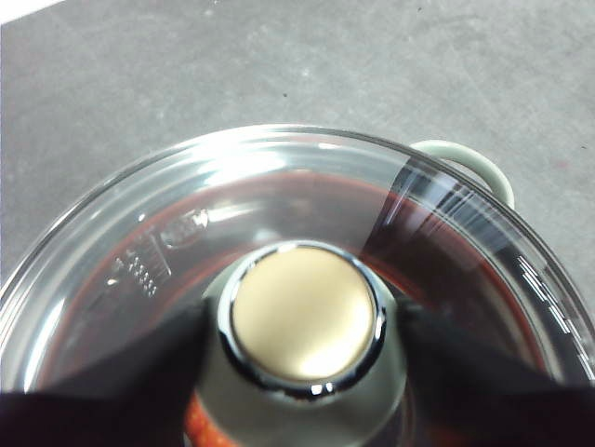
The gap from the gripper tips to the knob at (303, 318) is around 1.7cm.
